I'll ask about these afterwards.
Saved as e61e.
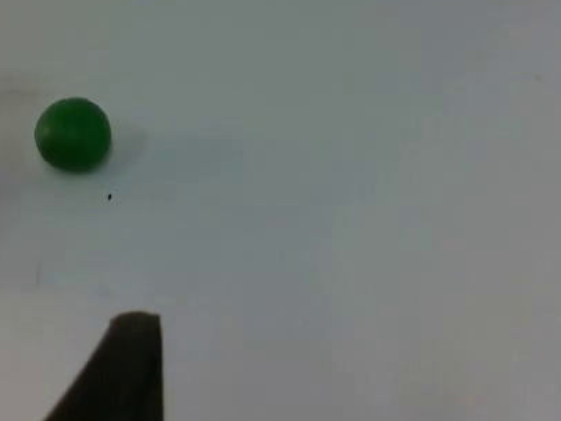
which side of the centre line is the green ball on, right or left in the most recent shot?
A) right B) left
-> B) left
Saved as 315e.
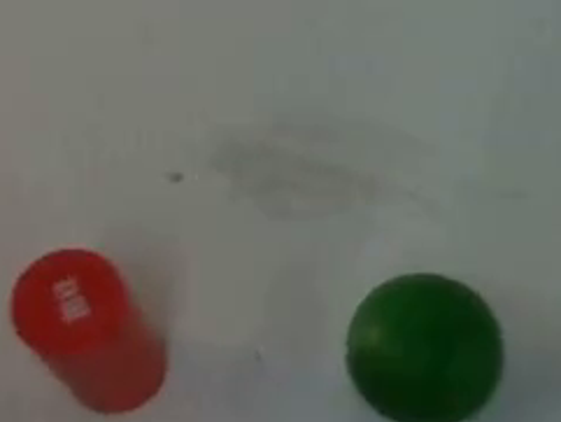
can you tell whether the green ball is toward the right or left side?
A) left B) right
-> B) right
